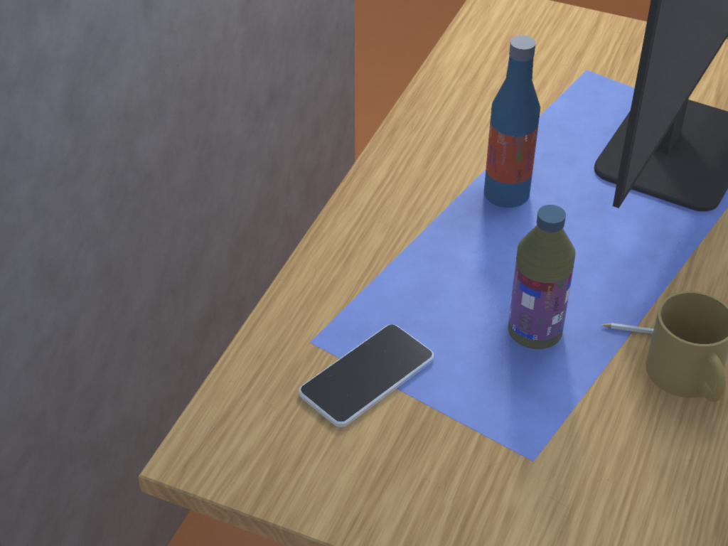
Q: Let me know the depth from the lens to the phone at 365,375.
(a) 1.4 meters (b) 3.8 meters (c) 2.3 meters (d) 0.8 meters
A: (a)
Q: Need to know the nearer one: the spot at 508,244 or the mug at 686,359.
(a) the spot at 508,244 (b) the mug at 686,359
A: (b)
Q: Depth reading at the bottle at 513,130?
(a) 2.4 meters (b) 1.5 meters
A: (b)
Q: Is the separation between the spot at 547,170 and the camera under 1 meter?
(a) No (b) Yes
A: (a)
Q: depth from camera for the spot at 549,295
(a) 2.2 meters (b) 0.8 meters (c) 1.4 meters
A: (c)
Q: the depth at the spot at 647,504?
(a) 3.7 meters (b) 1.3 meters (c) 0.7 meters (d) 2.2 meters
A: (b)
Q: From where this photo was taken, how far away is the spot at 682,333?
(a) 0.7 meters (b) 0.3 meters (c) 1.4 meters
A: (c)
